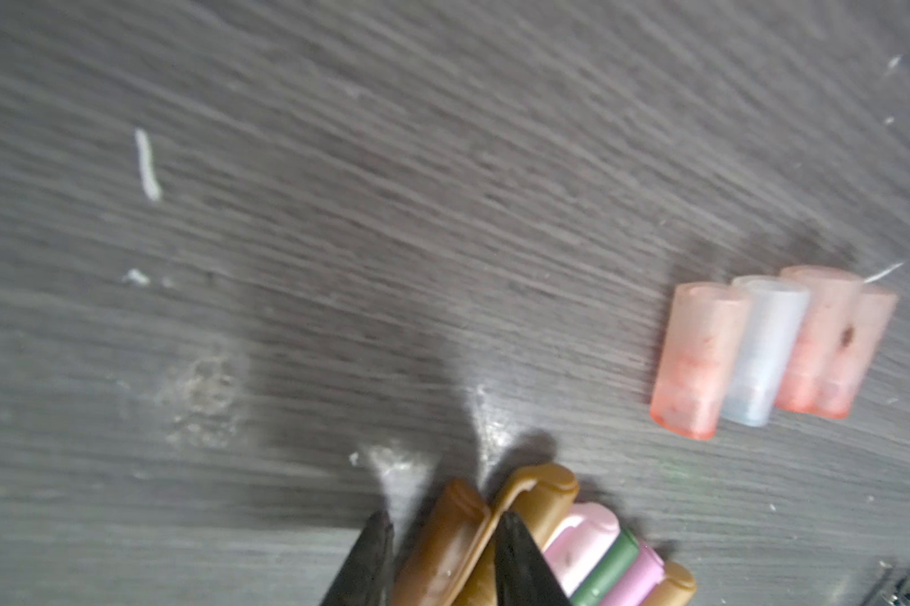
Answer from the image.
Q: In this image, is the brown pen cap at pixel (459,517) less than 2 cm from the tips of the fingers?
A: yes
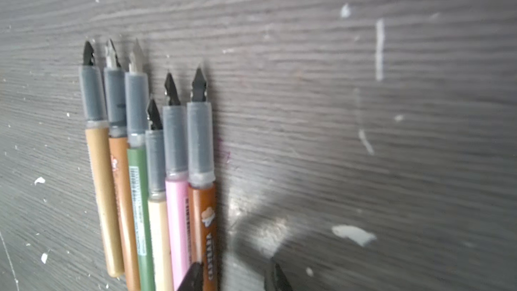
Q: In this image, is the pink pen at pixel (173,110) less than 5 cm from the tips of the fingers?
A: no
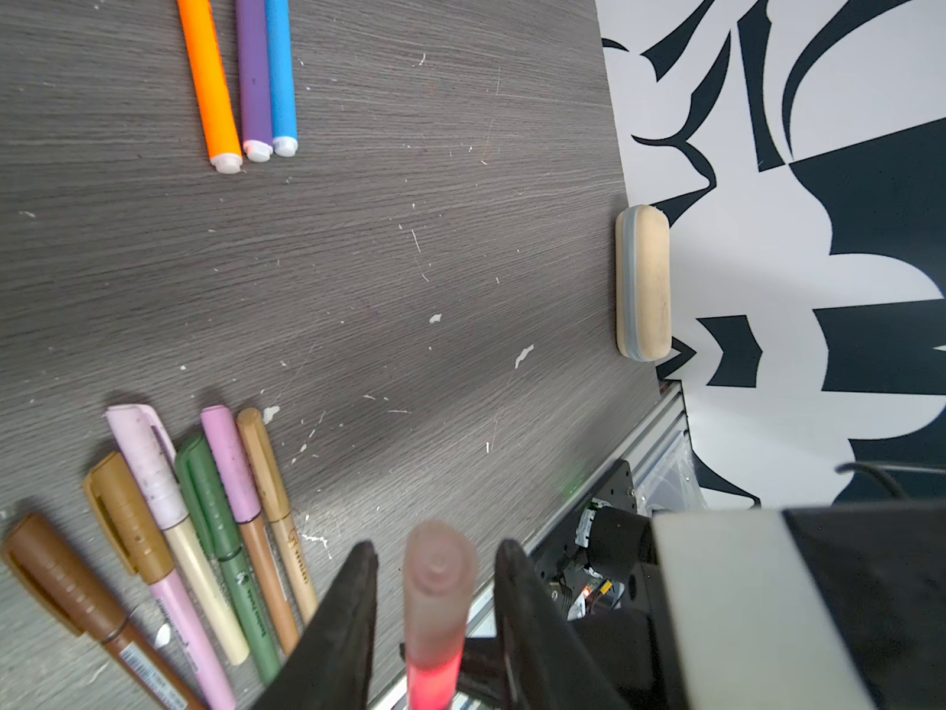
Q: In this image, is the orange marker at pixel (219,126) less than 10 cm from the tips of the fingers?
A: no
